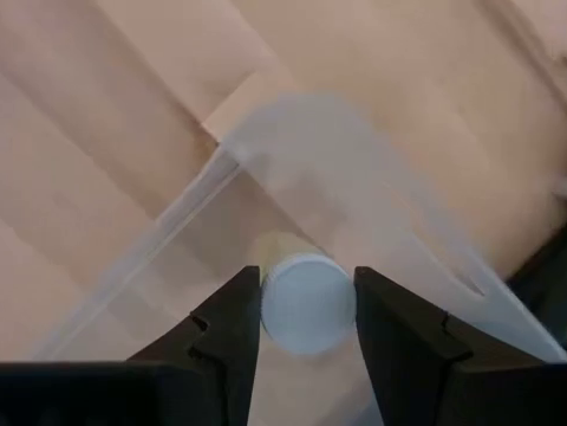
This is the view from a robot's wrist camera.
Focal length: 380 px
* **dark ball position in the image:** not in this picture
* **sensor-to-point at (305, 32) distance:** 0.172m
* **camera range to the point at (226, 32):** 0.168m
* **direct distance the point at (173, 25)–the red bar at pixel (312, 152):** no red bar visible
